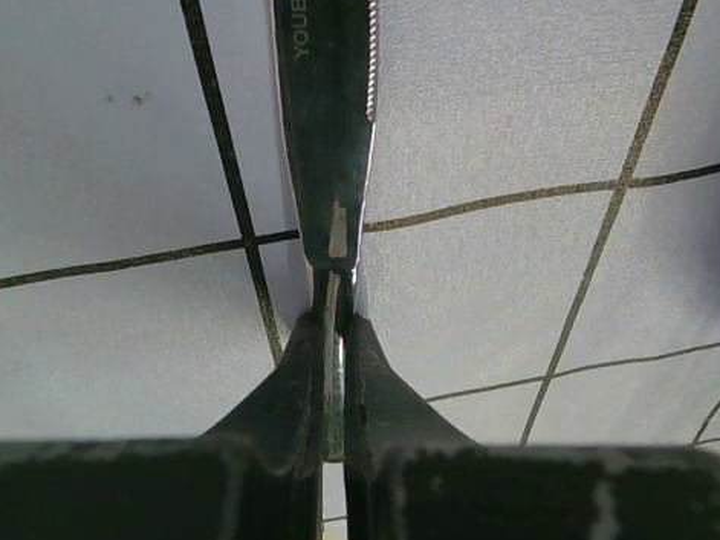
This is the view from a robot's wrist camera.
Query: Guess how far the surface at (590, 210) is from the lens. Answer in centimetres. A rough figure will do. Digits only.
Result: 14
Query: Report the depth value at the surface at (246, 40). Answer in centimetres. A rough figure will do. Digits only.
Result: 9
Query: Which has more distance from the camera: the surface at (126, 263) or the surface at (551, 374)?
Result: surface at (551, 374)
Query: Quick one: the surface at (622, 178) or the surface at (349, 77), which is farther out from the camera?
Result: surface at (622, 178)
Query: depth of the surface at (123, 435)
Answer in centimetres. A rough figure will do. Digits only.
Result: 17
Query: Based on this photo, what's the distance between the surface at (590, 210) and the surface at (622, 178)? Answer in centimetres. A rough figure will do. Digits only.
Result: 1
